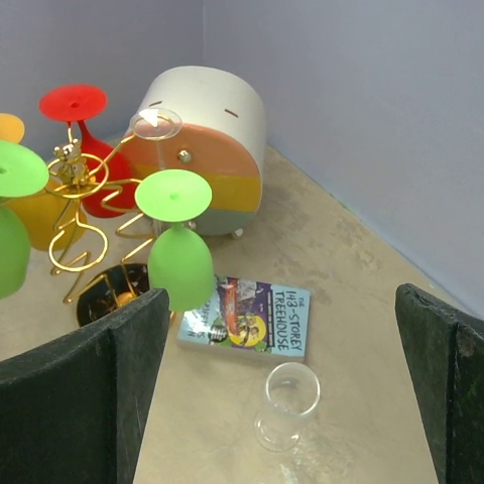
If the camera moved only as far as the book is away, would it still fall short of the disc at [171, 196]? no
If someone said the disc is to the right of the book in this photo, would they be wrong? yes
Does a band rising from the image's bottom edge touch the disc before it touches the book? no
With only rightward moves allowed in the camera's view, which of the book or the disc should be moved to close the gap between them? the disc
